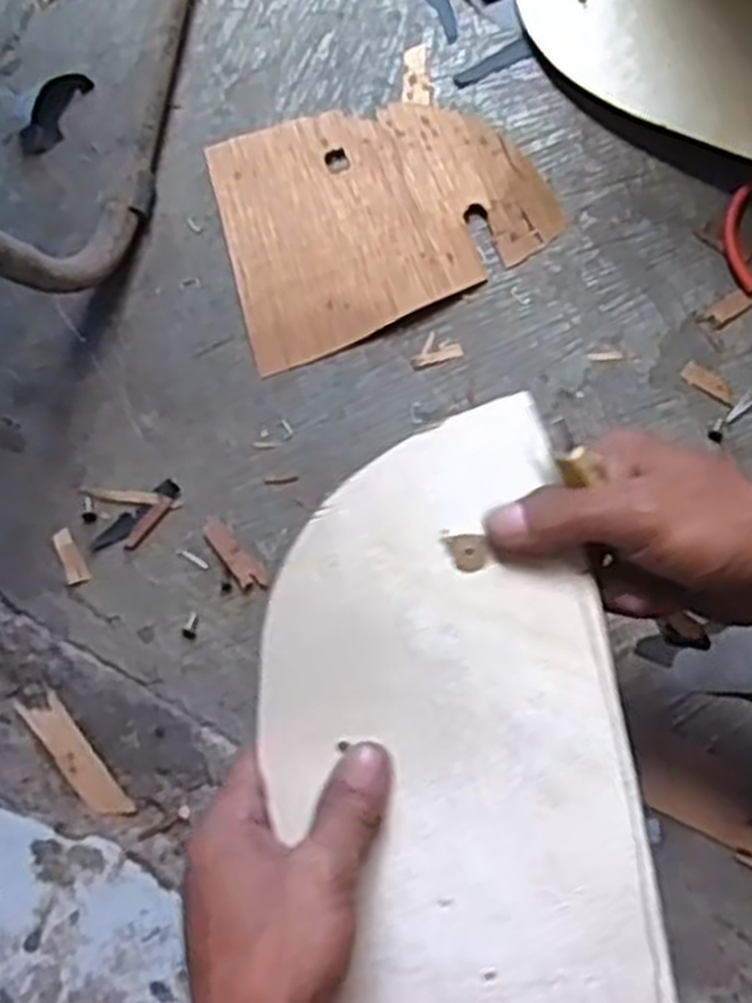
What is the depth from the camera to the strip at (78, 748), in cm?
58.1
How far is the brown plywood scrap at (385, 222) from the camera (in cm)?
63.4
